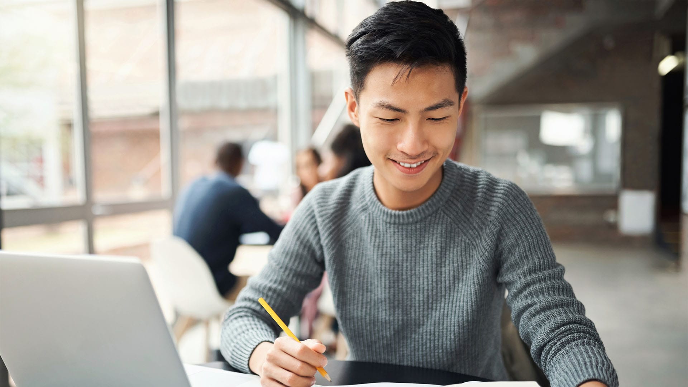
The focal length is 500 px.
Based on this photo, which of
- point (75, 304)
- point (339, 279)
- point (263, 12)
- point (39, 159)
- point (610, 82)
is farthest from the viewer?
point (610, 82)

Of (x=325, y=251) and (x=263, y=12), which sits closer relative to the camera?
(x=325, y=251)

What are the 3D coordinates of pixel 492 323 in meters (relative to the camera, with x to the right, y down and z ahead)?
(0.32, 0.28, 1.08)

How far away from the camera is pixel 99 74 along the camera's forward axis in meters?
2.62

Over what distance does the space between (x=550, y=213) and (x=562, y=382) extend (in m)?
7.18

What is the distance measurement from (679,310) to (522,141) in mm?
4016

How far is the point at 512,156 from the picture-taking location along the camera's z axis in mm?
7523

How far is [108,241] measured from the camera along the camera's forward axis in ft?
8.83

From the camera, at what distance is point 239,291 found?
258 cm

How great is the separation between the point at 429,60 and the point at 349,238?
430 millimetres

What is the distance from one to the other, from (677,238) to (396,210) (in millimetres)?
6655

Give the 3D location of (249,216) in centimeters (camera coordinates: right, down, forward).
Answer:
(-50, 12, 262)

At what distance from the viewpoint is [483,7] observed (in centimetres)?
596

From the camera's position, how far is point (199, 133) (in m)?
3.80

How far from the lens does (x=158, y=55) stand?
10.2 feet

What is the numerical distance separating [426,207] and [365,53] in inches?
13.7

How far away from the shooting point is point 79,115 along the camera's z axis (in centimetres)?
247

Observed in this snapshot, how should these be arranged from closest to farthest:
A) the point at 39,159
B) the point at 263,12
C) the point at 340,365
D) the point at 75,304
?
1. the point at 75,304
2. the point at 340,365
3. the point at 39,159
4. the point at 263,12

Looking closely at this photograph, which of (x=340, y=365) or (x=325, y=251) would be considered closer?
(x=340, y=365)

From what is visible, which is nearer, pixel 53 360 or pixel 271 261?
pixel 53 360

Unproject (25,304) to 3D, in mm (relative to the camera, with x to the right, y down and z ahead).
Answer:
(-418, 146, 658)

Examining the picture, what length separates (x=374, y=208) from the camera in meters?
1.10

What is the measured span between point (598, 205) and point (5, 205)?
7.31m
